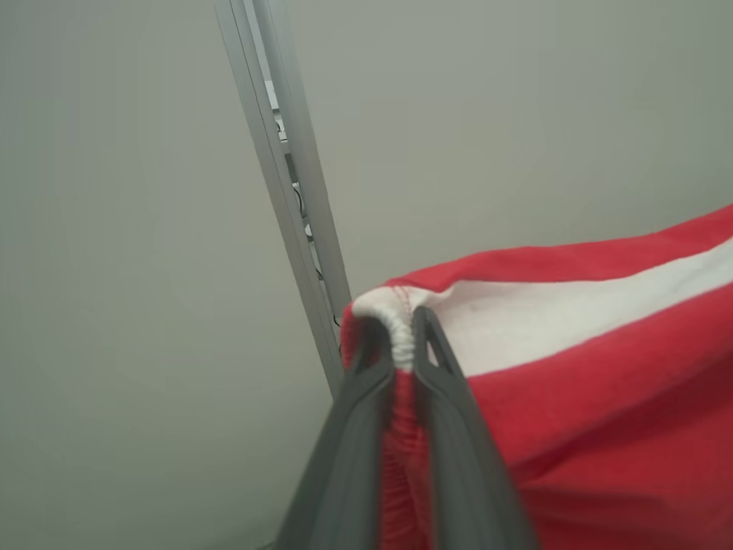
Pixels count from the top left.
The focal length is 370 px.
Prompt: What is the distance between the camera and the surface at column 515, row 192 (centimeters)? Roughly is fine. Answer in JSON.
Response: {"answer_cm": 55}

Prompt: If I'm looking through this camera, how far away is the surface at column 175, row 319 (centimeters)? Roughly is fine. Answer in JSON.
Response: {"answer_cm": 46}

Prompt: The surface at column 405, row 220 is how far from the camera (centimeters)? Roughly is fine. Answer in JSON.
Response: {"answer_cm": 52}

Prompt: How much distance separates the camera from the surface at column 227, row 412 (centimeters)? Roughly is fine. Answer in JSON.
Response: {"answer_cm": 52}

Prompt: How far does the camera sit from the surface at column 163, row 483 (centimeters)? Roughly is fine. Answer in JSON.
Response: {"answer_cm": 53}

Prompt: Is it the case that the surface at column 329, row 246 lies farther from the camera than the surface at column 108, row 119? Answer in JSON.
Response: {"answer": true}

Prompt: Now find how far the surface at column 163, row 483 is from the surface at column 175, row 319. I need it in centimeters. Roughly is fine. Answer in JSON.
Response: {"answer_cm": 25}

